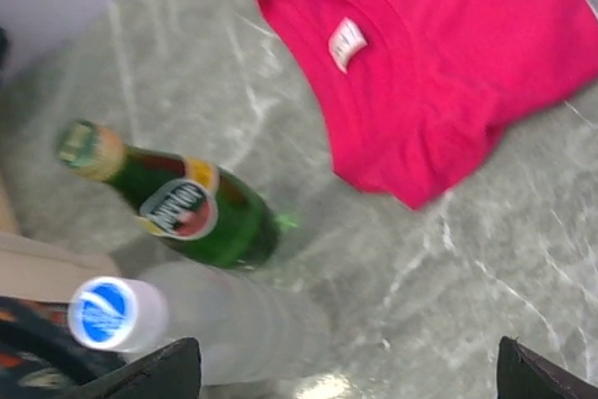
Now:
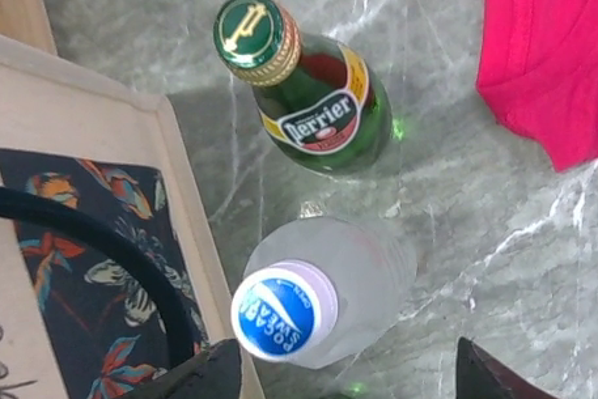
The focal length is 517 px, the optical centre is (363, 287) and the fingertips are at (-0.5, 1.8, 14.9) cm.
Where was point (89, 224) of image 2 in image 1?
[27, 332]
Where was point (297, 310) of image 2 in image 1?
[115, 301]
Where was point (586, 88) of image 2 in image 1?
[412, 142]
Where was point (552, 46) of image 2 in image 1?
[378, 122]
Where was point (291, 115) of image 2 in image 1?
[148, 206]
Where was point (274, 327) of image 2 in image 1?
[98, 320]
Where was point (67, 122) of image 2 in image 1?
[11, 275]
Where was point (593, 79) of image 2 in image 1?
[414, 134]
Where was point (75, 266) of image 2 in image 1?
[14, 374]
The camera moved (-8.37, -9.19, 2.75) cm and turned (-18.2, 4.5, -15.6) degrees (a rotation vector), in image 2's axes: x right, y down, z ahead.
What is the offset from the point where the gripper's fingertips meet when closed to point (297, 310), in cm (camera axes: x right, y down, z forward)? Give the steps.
Match in image 1: (115, 301)
Lens distortion: small
Without the rotation = (115, 301) rotated by (18.2, -4.5, 15.6) degrees = (74, 48)
Disparity in y = 48 - 310 = -262 px
Pixels from centre = 48 - 287 = -239 px
Depth = (focal length * move down - pixels from centre * move ahead) / disparity = (517 * (-9.19) - (-239) * 2.75) / (-262) = (-4751.23 - (-657.25)) / (-262) = -4093.98 / (-262) = 15.6 cm
Right of the camera = (x - centre x) * depth / focal length = (297 - 363) * 15.6 / 517 = -2.0 cm
Down from the camera = (y - centre y) * depth / focal length = (310 - 287) * 15.6 / 517 = 0.7 cm
From the fingertips = (right, down, depth) - fingertips = (-2.0, 0.7, 15.6) - (-0.5, 1.8, 14.9) = (-1.5, -1.1, 0.7) cm
If I closed now, would that point be between the fingertips? maybe
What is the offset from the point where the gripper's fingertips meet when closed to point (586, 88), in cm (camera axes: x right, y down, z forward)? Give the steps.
Match in image 1: (412, 142)
Lens distortion: small
Without the rotation = (412, 142) rotated by (18.2, -4.5, 15.6) degrees = (443, -39)
Disparity in x = 443 - 586 = -143 px
Pixels from centre = 443 - 363 = 80 px
Depth = (focal length * move right - pixels from centre * move ahead) / disparity = (517 * (-8.37) - 80 * 2.75) / (-143) = (-4327.29 - 220) / (-143) = -4547.29 / (-143) = 31.8 cm
Right of the camera: about 13.9 cm
Down from the camera: about -12.4 cm
From the fingertips = (right, down, depth) - fingertips = (13.9, -12.4, 31.8) - (-0.5, 1.8, 14.9) = (14.4, -14.2, 16.9) cm
If I closed now, would that point be between the fingertips? no
